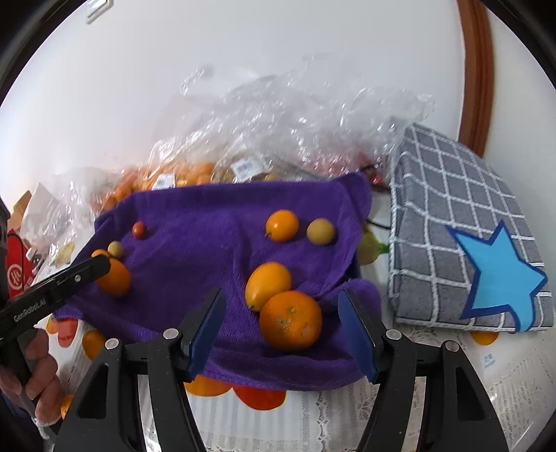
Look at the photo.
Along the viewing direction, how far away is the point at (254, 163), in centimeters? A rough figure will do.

Close to 31 cm.

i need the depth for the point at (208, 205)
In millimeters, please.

Somewhere near 273 mm.

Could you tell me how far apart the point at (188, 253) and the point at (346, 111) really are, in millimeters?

About 252 mm, straight-line.

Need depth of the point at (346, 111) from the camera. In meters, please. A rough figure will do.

It's about 0.22 m away.

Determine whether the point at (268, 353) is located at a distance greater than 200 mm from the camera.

no

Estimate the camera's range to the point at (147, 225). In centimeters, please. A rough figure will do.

It's 27 cm away.

